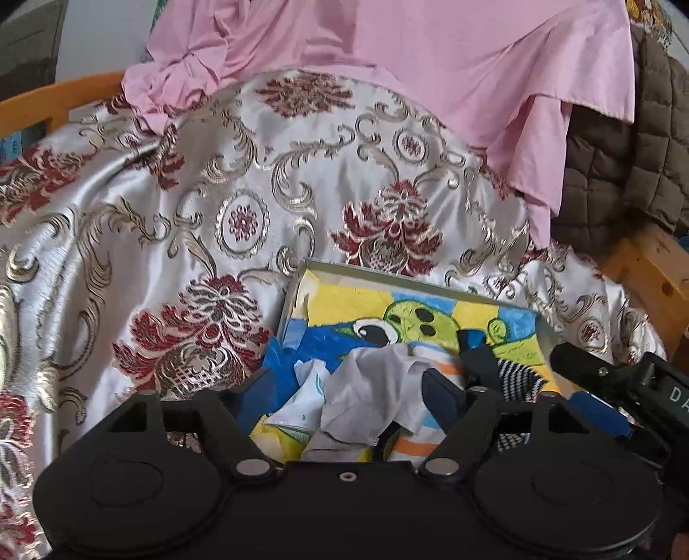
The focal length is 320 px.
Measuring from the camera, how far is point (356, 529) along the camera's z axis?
0.044 metres

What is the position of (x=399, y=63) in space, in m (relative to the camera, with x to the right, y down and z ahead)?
(0.127, -0.584, 0.641)

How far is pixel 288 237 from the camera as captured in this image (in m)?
0.372

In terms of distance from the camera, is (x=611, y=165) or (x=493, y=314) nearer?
(x=493, y=314)

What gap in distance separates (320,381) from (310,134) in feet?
1.121

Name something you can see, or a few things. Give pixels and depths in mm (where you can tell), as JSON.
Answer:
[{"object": "crumpled grey cloth", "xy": [370, 396], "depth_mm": 200}, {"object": "shallow box", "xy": [414, 276]}, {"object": "pink garment", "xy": [388, 56], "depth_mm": 627}]

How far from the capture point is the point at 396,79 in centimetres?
53.9

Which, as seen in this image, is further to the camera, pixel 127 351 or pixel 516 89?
pixel 516 89

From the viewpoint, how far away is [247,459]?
0.203ft

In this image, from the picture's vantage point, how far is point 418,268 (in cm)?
45.2

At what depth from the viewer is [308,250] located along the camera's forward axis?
1.260 feet

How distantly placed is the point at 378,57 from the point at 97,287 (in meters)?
0.765

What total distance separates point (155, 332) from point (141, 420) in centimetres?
19.0

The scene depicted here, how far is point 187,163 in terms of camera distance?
1.201ft

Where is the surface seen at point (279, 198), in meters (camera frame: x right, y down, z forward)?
(-0.084, -0.121, 0.374)

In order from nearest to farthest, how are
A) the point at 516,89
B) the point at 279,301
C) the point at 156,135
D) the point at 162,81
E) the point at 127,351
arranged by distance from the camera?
the point at 127,351 < the point at 279,301 < the point at 156,135 < the point at 162,81 < the point at 516,89

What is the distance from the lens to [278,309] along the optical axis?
0.310 metres

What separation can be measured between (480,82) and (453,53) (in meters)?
0.110
